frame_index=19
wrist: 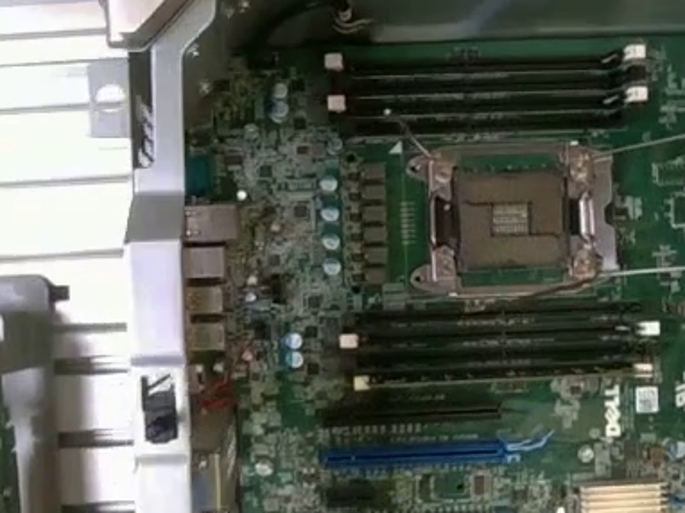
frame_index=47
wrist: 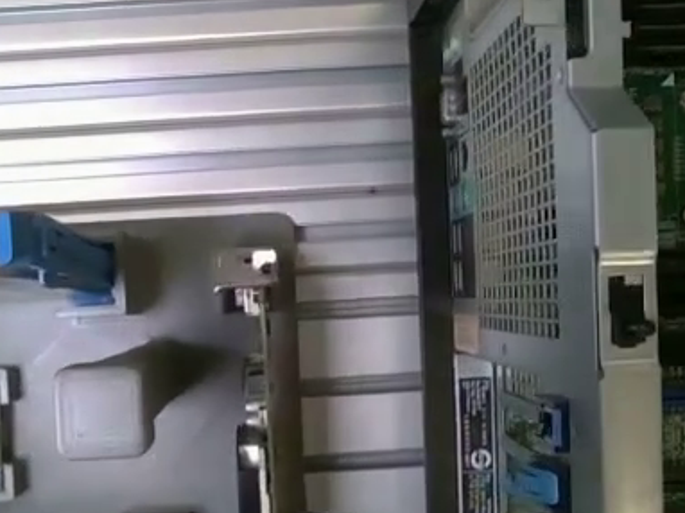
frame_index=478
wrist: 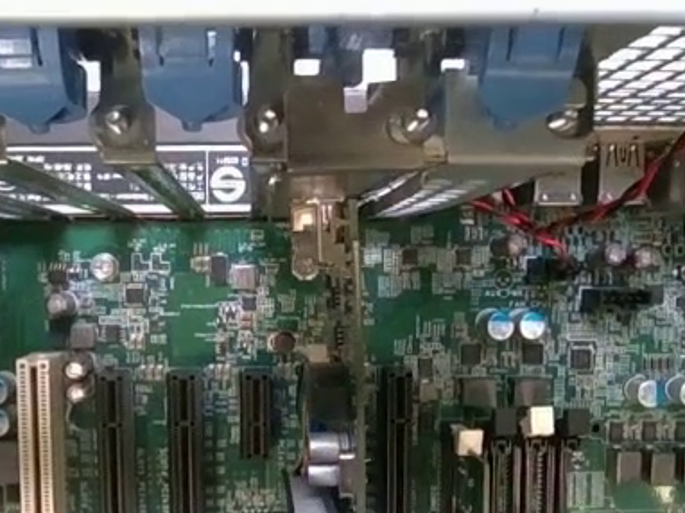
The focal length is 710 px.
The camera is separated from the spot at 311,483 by 14.7 centimetres.
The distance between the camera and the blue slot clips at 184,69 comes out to 8.4 centimetres.
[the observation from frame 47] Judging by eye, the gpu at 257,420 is 28.2 centimetres from the camera.
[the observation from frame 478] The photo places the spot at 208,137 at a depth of 9.8 centimetres.
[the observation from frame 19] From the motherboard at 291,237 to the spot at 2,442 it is 17.4 centimetres.
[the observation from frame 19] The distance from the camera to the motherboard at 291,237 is 35.8 centimetres.
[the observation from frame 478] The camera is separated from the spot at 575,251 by 21.7 centimetres.
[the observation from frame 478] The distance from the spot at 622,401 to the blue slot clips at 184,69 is 18.2 centimetres.
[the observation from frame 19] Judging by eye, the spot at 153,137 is 22.0 centimetres from the camera.
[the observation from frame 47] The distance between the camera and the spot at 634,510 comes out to 19.6 centimetres.
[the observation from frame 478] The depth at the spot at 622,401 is 21.9 centimetres.
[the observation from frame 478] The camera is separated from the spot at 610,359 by 21.8 centimetres.
